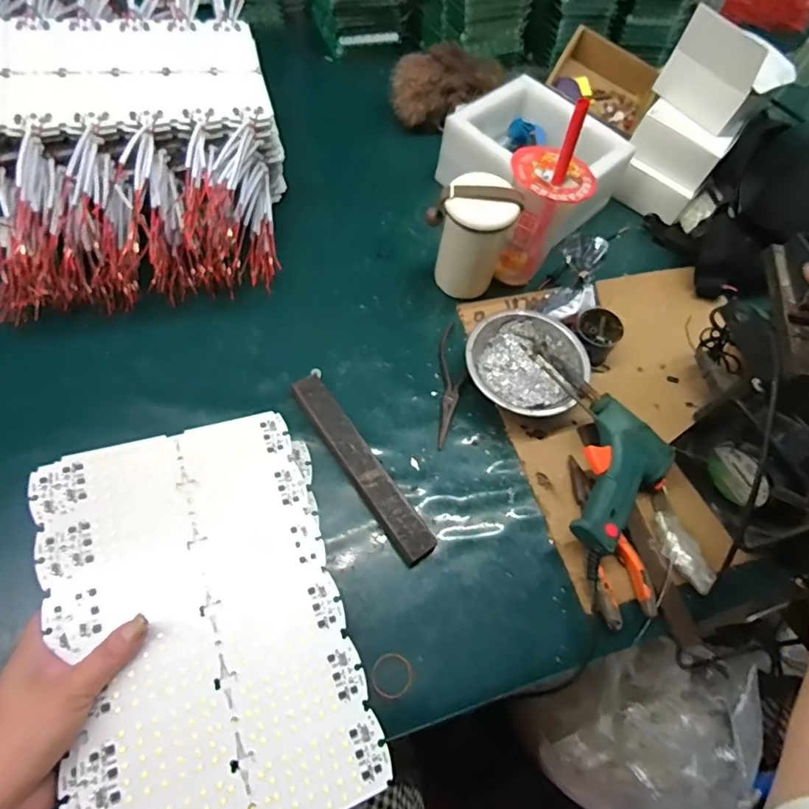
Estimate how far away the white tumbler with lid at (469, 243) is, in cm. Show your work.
Edge pixels: (493, 174), (441, 291)
Physical size ~ 14.3 cm
Size in the image = sqrt((493 - 441)**2 + (291 - 174)**2) = 128 px
Focal length ~ 500 px
Depth = focal length * physical size / size in the image = 500 * 14.3 / 128 = 55.9 cm
